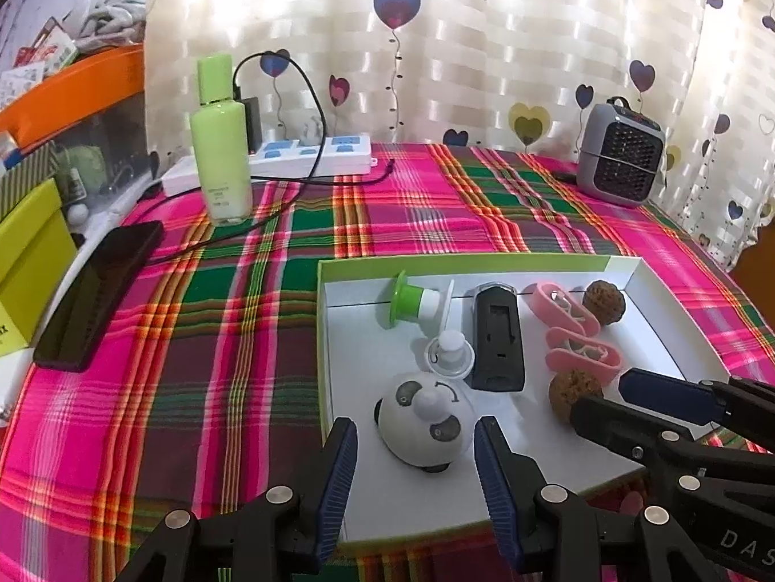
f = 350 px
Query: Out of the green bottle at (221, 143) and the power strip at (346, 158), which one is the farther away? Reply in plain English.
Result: Seen from the camera, of the green bottle at (221, 143) and the power strip at (346, 158) the further one is the power strip.
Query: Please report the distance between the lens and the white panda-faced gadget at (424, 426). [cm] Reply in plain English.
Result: The distance between the lens and the white panda-faced gadget at (424, 426) is 14.3 cm.
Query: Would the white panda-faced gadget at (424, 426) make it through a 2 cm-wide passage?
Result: No
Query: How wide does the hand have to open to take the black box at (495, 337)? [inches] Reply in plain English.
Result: A grasp on the black box at (495, 337) requires a jaw opening of about 1.0 in.
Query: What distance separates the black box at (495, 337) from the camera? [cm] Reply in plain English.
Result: The camera sees the black box at (495, 337) at a depth of 17.9 cm.
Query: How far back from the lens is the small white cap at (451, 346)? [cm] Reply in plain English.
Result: The small white cap at (451, 346) is at a depth of 16.2 cm.
